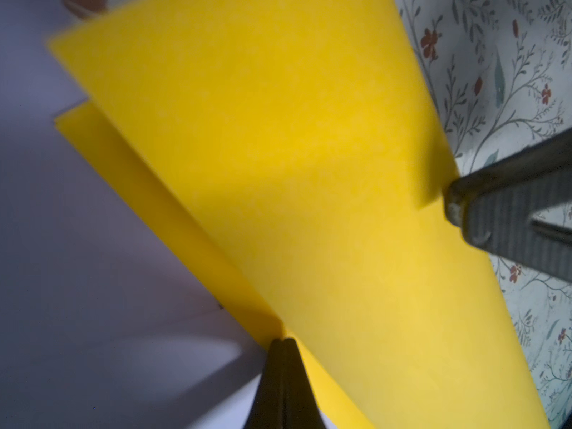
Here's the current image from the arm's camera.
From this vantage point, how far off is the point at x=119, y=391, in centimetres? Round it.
7cm

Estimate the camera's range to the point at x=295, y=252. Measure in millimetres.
69mm

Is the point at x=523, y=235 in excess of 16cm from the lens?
No

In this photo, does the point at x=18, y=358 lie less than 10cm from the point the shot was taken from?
Yes

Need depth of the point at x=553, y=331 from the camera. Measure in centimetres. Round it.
25cm

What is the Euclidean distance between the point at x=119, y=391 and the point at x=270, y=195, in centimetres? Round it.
7cm

